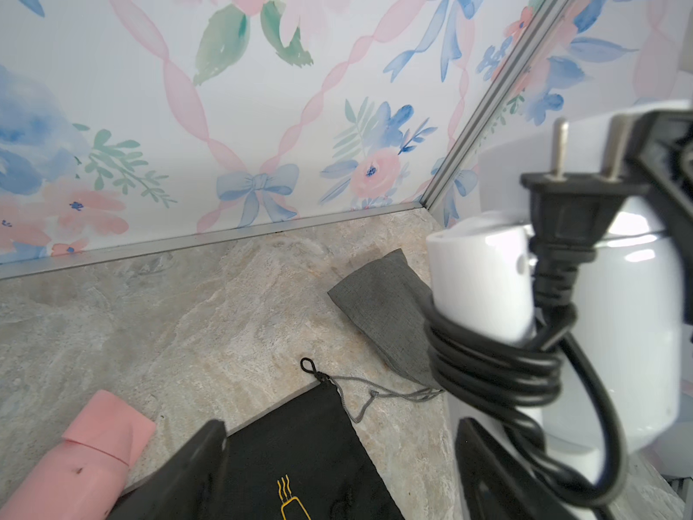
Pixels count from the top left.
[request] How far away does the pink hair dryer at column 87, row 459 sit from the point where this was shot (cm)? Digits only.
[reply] 22.4
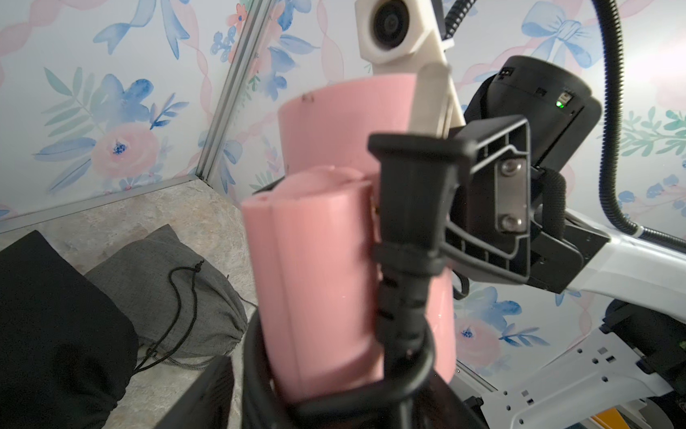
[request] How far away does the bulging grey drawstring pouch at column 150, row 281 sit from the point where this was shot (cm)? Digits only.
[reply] 36.0
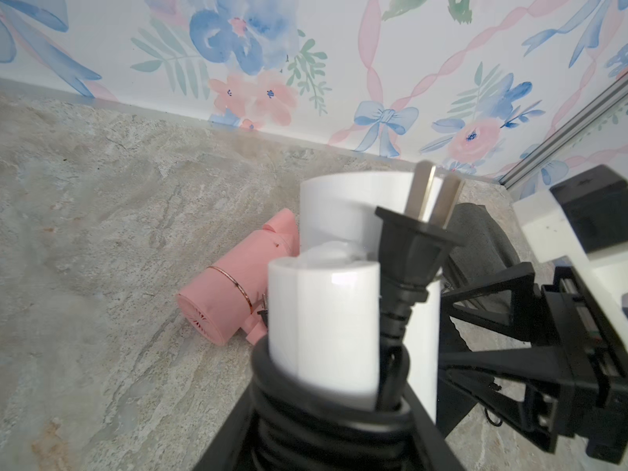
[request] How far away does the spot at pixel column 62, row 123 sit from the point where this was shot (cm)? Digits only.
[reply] 36.9
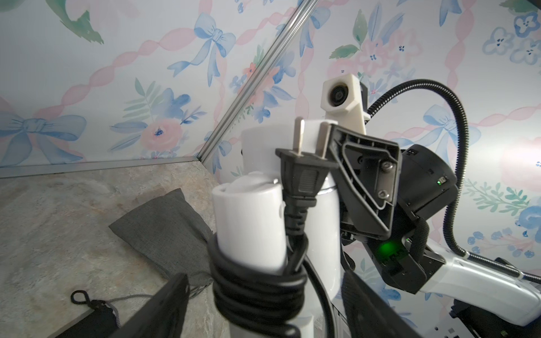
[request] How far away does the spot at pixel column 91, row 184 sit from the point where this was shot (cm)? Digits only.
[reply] 41.2
